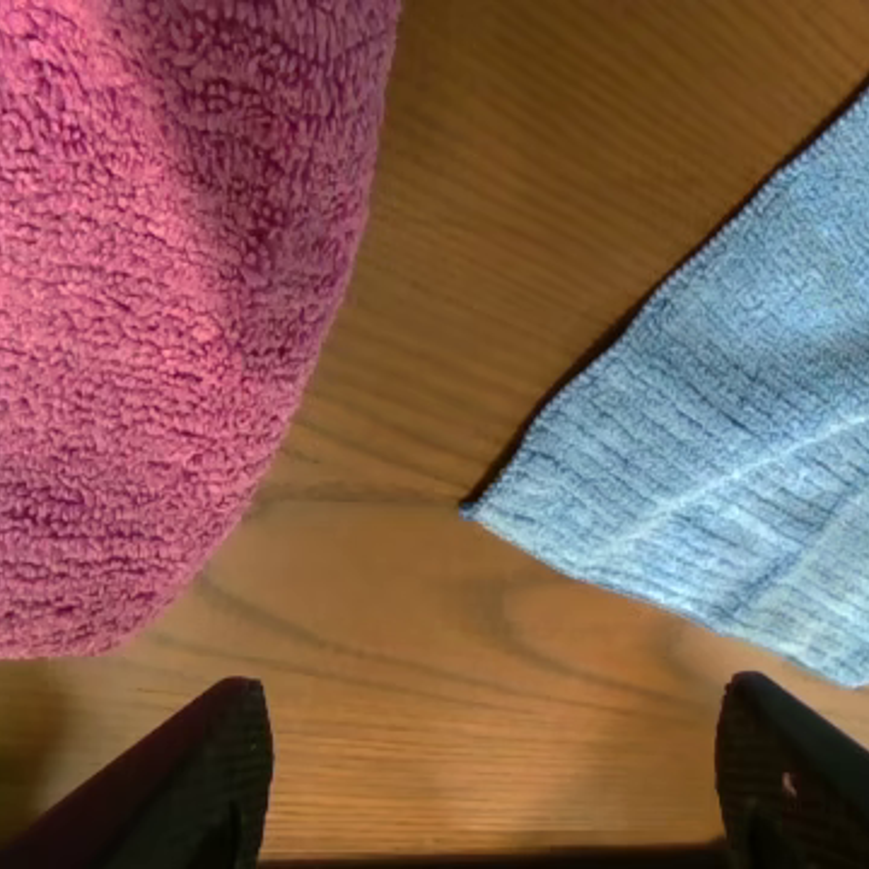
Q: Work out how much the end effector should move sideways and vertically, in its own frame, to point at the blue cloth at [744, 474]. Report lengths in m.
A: 0.098 m to the right and 0.066 m down.
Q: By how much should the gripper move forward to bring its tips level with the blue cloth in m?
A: Around 0.181 m.
